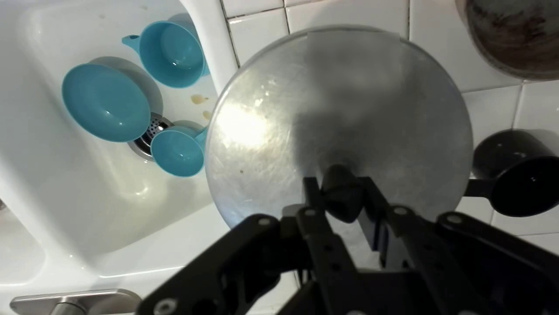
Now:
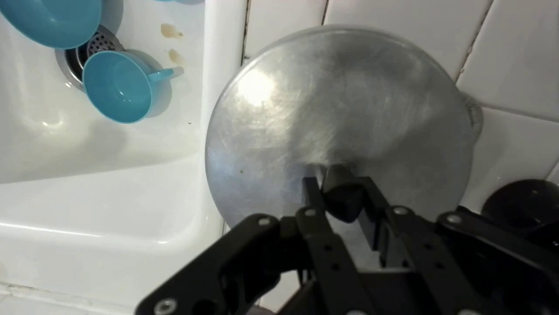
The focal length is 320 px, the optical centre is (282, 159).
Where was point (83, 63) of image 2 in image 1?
[149, 143]
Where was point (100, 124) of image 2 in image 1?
[173, 181]
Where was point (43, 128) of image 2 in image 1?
[137, 196]
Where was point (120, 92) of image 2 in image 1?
[180, 154]
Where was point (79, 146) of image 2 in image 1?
[164, 201]
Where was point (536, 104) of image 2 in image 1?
[477, 81]
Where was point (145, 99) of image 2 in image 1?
[198, 153]
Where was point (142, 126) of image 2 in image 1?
[202, 173]
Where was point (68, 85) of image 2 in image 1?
[144, 161]
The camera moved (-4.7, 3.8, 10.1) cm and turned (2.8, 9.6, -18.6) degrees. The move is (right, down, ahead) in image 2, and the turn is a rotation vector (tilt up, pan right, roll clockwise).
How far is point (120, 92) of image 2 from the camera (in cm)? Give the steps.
Same point in image 1: (180, 154)
Lens distortion: small
Without the rotation = (180, 154) rotated by (-2.8, -9.6, 18.6) degrees = (123, 126)
Parallax in y = 126 - 92 = 34 px
Pixels from centre = 126 - 159 = -33 px
Depth = (focal length * move down - pixels from centre * move ahead) / parallax = (320 * 3.8 - (-33) * 10.1) / 34 = (1216 - (-333.3)) / 34 = 1549.3 / 34 = 45.6 cm
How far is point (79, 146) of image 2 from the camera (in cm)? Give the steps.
Same point in image 1: (164, 201)
Lens distortion: small
Without the rotation = (164, 201) rotated by (-2.8, -9.6, 18.6) degrees = (88, 168)
Parallax in y = 168 - 146 = 22 px
Pixels from centre = 168 - 159 = 9 px
Depth = (focal length * move down - pixels from centre * move ahead) / parallax = (320 * 3.8 - 9 * 10.1) / 22 = (1216 - 90.9) / 22 = 1125.1 / 22 = 51.1 cm
